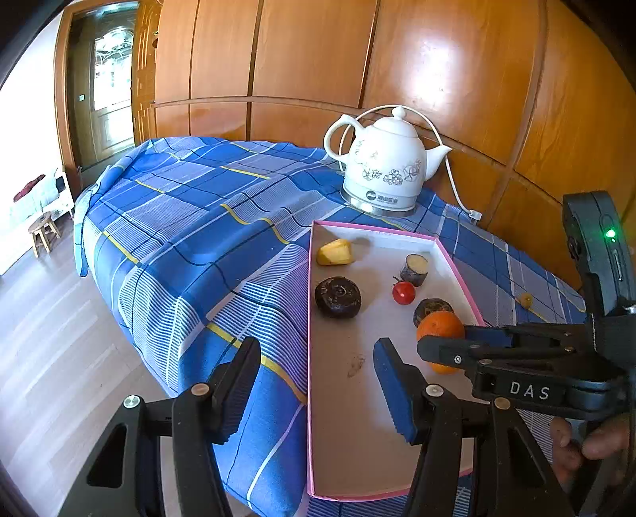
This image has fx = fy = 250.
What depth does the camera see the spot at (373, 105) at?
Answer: About 47.6 cm.
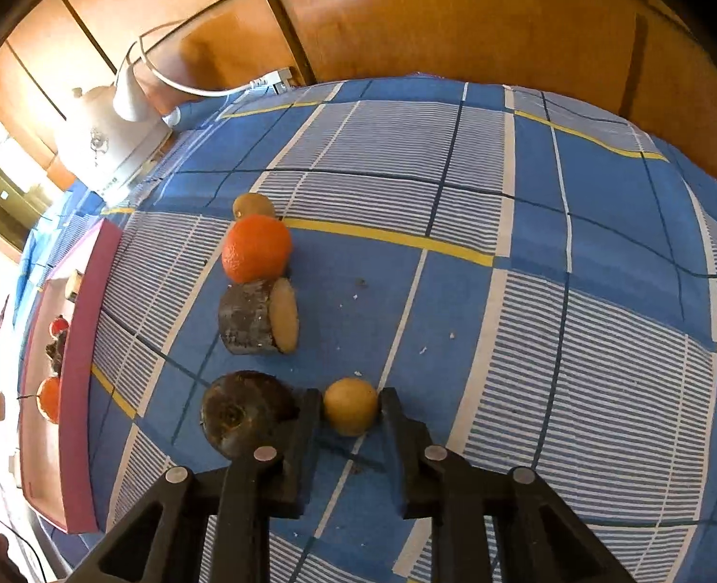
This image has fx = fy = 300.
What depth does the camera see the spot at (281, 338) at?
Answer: About 12.1 cm.
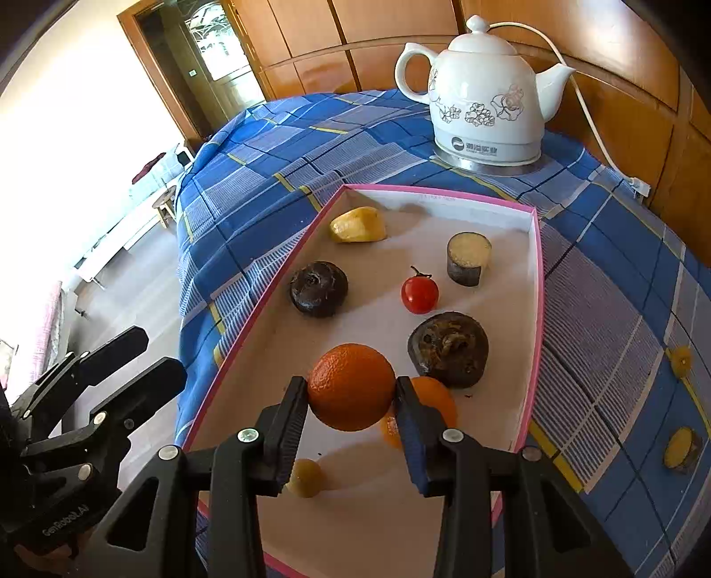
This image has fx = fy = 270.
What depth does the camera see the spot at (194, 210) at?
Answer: About 41.4 cm.
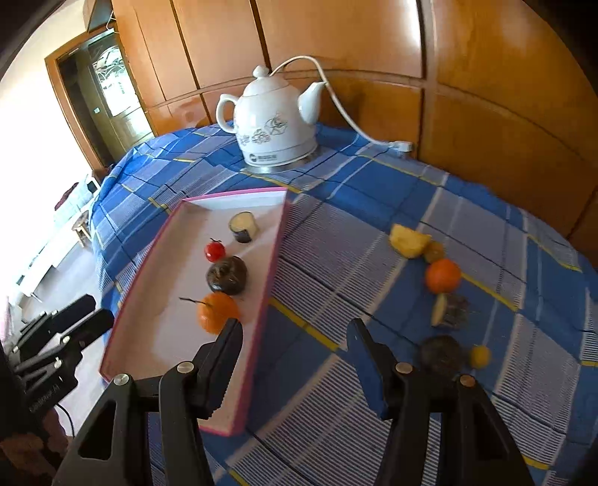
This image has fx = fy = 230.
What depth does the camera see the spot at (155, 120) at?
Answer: About 102.9 cm.
